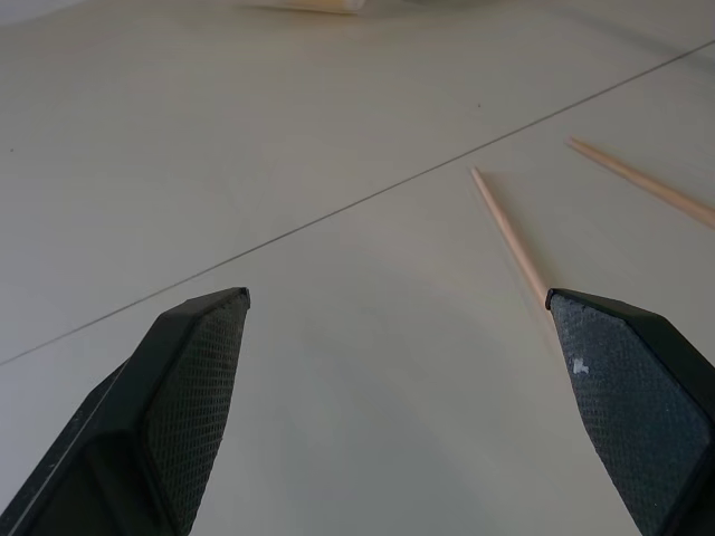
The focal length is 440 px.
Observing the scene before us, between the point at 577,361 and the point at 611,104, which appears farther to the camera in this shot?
the point at 611,104

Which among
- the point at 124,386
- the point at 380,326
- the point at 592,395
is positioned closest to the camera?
the point at 124,386

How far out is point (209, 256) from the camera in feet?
0.790

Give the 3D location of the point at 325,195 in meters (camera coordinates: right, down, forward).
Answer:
(-0.018, -0.044, 0.260)

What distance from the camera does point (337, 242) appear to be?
238 mm

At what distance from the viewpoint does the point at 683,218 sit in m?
0.224

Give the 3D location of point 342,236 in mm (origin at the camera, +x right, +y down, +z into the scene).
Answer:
(-8, -18, 241)

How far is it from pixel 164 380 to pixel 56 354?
0.644 feet

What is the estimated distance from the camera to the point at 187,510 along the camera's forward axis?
6.9 cm

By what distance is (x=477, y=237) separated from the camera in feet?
0.757

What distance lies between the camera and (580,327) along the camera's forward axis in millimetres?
88

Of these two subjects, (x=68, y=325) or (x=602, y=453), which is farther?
(x=68, y=325)

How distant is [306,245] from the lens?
23.9cm

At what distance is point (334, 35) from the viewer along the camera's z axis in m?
0.360

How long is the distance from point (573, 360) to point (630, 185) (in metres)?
0.193

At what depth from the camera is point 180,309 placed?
8.0 cm

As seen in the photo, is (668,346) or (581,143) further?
(581,143)

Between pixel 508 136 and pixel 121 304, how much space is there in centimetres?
24.4

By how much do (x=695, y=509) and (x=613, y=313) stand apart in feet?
0.101

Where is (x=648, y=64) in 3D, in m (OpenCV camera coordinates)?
(0.201, -0.142, 0.300)

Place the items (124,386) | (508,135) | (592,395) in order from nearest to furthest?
(124,386), (592,395), (508,135)

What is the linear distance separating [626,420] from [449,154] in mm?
219

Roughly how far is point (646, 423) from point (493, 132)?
9.47 inches
